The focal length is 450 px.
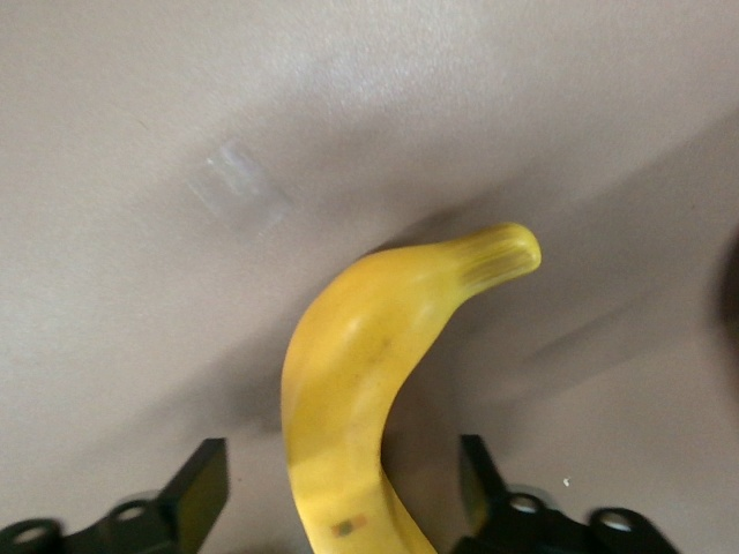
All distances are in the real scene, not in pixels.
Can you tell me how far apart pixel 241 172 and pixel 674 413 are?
0.616 feet

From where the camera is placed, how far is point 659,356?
168mm

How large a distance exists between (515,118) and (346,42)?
5.7 cm

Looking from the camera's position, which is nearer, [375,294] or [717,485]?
[375,294]

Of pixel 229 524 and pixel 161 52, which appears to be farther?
pixel 229 524

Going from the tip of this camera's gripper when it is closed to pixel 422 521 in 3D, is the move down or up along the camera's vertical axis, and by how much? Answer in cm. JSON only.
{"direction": "down", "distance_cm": 4.3}

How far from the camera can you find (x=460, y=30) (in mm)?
132

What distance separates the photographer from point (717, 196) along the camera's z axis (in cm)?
14.8

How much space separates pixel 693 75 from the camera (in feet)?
0.444

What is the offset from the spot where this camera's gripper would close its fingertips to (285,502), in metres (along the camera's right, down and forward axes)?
(-0.028, 0.034, 0.029)

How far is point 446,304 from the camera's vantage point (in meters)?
0.132

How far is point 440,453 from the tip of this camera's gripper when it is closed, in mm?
43

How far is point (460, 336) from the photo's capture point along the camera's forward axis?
6.52 inches

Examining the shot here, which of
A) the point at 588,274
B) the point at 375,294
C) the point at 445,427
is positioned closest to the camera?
the point at 375,294

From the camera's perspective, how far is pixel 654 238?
0.501 feet

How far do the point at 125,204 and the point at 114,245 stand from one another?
1.5cm

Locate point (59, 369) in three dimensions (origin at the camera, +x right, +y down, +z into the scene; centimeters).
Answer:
(-12.2, 3.4, 17.2)

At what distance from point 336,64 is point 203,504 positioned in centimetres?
13.8

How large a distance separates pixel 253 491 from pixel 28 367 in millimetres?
102

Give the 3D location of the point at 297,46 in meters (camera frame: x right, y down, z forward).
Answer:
(-0.023, -0.071, 0.133)

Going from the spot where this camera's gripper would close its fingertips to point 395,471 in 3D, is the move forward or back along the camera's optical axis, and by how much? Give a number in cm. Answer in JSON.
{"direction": "forward", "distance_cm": 2.2}

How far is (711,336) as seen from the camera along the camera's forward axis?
165mm

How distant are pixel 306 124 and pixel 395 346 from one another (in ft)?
0.245

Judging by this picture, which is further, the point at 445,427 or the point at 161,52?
the point at 445,427

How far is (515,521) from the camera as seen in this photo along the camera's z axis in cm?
10.2

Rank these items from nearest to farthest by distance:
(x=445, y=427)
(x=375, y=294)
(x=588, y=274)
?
1. (x=375, y=294)
2. (x=588, y=274)
3. (x=445, y=427)

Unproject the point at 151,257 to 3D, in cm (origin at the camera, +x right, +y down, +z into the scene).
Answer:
(-7.8, -0.8, 15.6)
